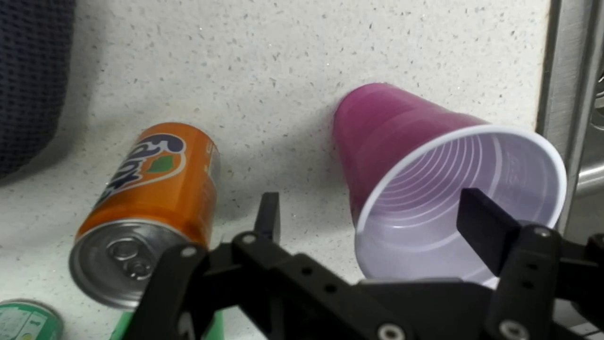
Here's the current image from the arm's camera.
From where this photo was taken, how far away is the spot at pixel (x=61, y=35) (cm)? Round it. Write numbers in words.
Seventeen centimetres.
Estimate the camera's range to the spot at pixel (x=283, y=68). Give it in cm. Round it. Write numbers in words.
Twenty-two centimetres.
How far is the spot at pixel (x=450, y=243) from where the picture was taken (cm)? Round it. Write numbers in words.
Eighteen centimetres.
